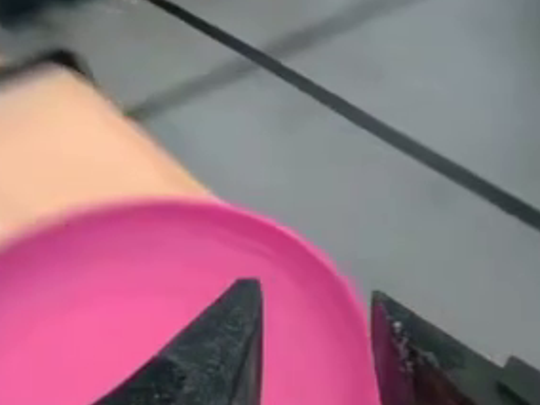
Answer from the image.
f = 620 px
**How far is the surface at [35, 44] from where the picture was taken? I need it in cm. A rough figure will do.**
approx. 250 cm

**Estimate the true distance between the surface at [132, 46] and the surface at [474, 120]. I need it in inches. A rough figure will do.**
approx. 53 in

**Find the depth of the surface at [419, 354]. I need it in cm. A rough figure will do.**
approx. 8 cm

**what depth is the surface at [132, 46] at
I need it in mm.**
approx. 2463 mm

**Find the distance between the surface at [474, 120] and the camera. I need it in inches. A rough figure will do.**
approx. 80 in

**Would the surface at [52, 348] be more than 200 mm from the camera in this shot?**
yep

